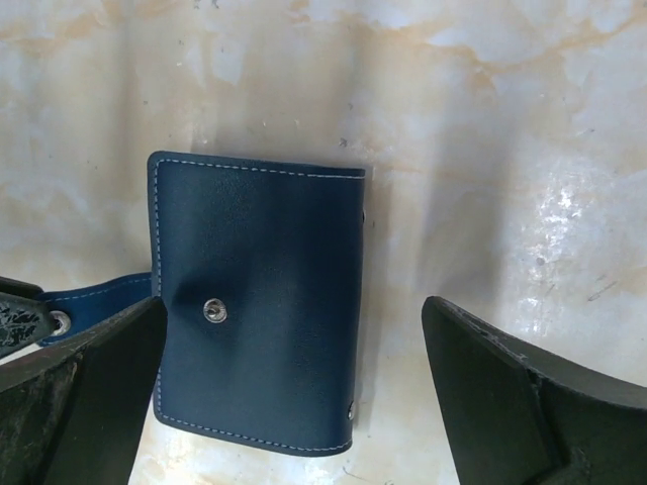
Please report the distance between the lens and the short navy strap. In cm, please. Tell me briefly.
Estimated at 15.8 centimetres.
Hey, is the card holder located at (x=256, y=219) within 2 centimetres of your fingertips right now? Write 1 for yes and 0 for no.
0
With respect to the gripper, is the short navy strap located on the left or on the right? Tell me briefly.
Left, that's it.
